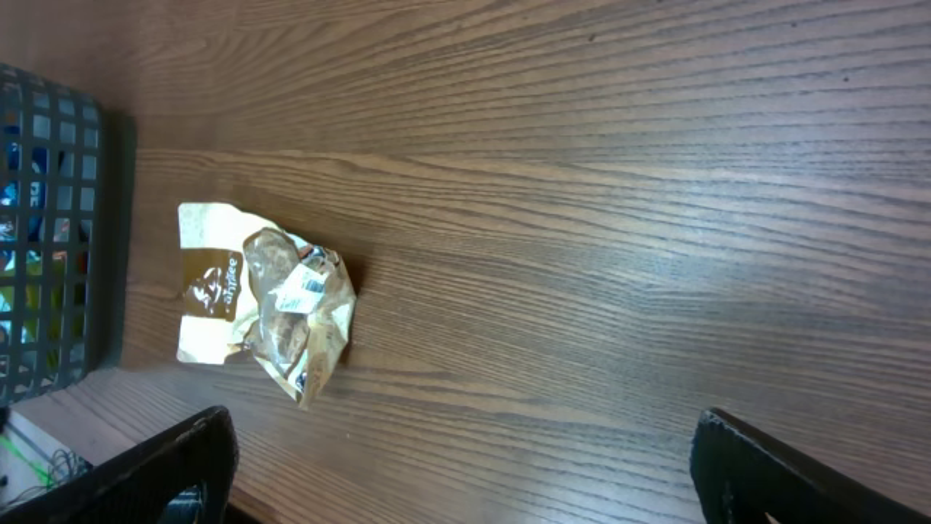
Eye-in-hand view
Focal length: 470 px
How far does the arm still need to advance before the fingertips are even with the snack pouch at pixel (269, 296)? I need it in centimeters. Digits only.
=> 27.0
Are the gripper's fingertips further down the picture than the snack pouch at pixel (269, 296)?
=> yes
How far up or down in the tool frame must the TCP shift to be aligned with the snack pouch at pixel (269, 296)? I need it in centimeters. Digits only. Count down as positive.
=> 11.9
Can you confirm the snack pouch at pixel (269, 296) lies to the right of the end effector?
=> no
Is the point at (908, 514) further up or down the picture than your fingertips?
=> down
